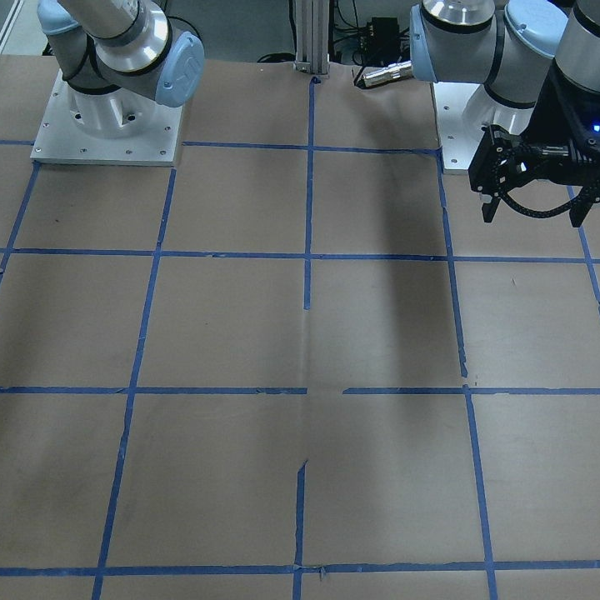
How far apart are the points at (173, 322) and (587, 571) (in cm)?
67.8
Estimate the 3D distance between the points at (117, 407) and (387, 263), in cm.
47.1
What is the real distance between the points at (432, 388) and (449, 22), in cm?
56.4
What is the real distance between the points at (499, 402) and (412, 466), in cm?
16.6
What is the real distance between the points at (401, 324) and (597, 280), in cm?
34.8
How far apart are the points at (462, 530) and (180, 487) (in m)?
0.377
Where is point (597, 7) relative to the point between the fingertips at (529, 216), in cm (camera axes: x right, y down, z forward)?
-1.4, -11.4, -19.9
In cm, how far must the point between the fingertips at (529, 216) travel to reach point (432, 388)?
34.4
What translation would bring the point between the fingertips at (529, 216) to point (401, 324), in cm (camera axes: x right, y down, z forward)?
-10.7, 12.3, 30.9
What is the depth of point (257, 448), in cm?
80.2
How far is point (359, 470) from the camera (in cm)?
79.7
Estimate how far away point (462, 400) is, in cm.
85.8
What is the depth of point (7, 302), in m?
0.900
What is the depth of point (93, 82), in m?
0.974
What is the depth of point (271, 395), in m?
0.843
